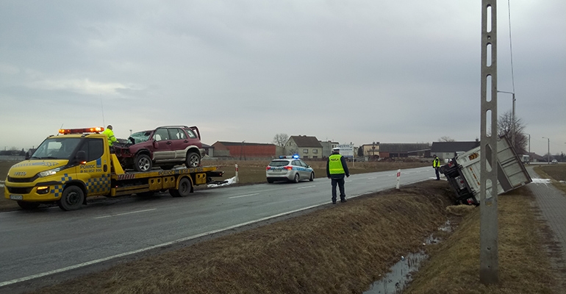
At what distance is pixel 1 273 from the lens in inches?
215

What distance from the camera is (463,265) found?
6.54 m

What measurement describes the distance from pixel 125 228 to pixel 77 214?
2.86 meters

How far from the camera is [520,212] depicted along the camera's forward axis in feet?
38.4

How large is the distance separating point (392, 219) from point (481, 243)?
639 centimetres

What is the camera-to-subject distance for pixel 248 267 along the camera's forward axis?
600 cm

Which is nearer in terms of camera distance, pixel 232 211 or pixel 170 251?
pixel 170 251

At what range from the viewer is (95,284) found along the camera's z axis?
4.92 meters

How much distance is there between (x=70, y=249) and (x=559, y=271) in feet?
25.3

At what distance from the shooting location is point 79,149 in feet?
40.2

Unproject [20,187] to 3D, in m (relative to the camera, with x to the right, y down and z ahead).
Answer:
(-7.09, 1.08, 10.96)

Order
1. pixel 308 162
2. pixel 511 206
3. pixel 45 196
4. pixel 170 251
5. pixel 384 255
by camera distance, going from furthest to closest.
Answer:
pixel 308 162 > pixel 511 206 > pixel 45 196 > pixel 384 255 > pixel 170 251

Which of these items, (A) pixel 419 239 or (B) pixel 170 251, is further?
(A) pixel 419 239

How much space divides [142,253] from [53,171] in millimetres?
6195

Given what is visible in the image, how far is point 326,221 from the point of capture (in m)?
9.27

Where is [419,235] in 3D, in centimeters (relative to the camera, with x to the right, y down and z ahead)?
(390, 253, 1163)

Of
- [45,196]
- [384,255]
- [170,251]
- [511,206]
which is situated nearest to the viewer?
[170,251]

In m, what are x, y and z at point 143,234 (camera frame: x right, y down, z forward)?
(-2.86, 1.79, 8.35)

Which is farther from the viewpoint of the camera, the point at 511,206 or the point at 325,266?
the point at 511,206

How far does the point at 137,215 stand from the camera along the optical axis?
10.8 metres

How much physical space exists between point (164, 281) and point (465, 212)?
13.5 m

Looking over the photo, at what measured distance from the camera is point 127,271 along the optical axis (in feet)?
17.9

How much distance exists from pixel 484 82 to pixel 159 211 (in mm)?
9286
